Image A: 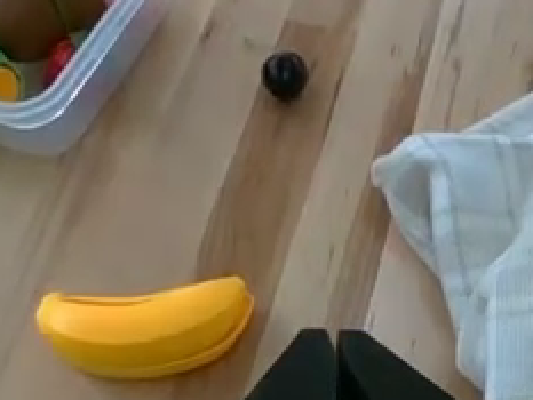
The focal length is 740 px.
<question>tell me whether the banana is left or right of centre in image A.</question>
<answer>left</answer>
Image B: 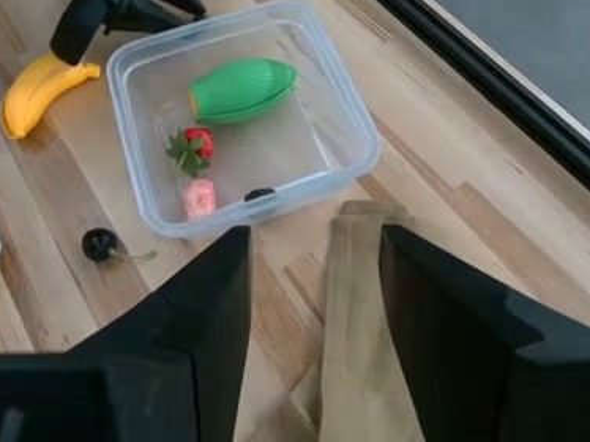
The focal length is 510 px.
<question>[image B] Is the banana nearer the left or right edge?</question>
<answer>left</answer>
